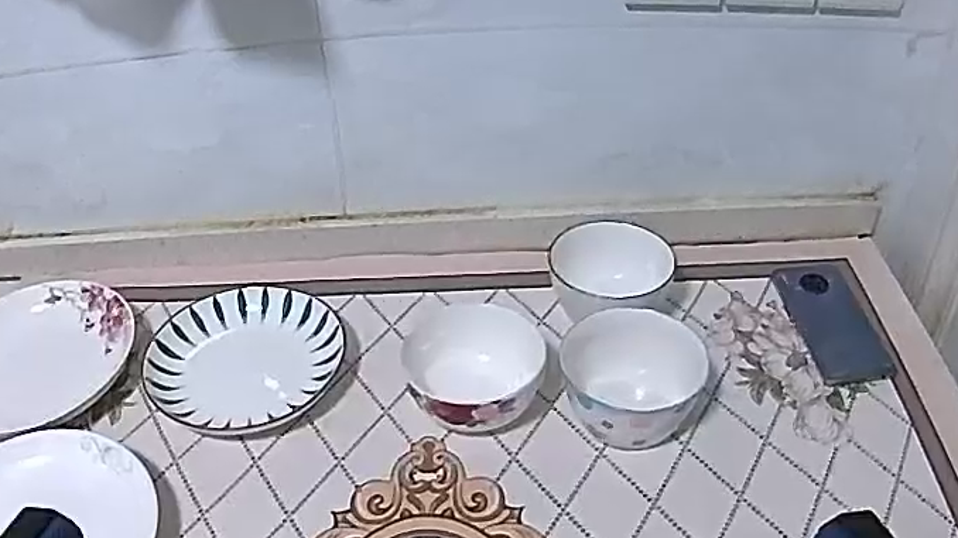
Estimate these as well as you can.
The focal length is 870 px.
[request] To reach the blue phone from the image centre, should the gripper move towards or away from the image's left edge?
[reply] Away from
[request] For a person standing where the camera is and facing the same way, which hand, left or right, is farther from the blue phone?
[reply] Left
